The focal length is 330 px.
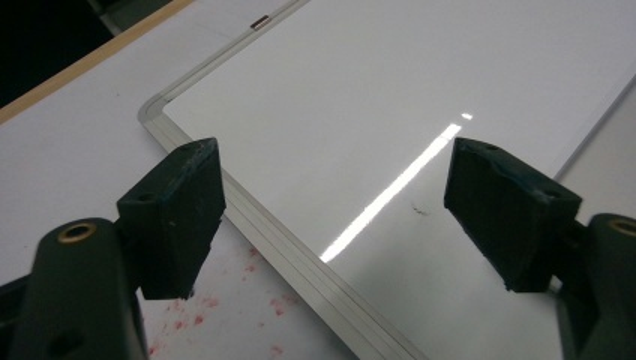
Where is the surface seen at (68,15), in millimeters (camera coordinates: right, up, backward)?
(-976, 644, -1261)

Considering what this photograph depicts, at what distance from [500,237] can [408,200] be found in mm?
69

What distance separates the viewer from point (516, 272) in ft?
0.259

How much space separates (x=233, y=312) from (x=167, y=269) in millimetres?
83

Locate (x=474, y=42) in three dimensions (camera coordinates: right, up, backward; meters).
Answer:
(0.100, 0.088, -0.207)

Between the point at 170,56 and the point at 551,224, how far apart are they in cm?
33.3

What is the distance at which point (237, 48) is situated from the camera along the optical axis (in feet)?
0.875

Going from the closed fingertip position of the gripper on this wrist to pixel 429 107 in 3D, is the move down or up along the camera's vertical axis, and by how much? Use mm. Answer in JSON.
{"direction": "up", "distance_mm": 37}

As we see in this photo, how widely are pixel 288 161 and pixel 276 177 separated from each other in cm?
1.2

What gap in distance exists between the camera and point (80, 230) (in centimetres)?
7.2

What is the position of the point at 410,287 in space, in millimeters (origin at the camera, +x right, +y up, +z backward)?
(37, -43, -130)

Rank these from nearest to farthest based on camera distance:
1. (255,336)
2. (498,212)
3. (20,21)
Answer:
(498,212), (255,336), (20,21)

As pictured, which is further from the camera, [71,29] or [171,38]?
[71,29]

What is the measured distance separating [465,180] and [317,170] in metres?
0.092

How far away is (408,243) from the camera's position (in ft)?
0.462

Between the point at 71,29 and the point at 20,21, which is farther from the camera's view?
the point at 71,29

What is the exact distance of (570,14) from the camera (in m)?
0.200

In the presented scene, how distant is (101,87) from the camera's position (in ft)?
1.009

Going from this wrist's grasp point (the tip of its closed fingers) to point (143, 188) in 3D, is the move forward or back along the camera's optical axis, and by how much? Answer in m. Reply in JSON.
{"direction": "back", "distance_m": 0.031}

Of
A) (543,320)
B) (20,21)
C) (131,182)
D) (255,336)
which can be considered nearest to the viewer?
(543,320)

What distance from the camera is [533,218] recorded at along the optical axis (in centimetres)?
7.3

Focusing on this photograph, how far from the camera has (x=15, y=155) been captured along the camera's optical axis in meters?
0.271

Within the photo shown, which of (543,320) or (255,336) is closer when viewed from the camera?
(543,320)

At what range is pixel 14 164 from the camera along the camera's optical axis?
264 millimetres

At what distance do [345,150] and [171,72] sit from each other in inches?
7.92

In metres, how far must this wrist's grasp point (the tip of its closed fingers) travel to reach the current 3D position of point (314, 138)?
0.086

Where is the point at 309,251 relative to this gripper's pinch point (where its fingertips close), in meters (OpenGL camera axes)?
(-0.009, -0.037, -0.041)
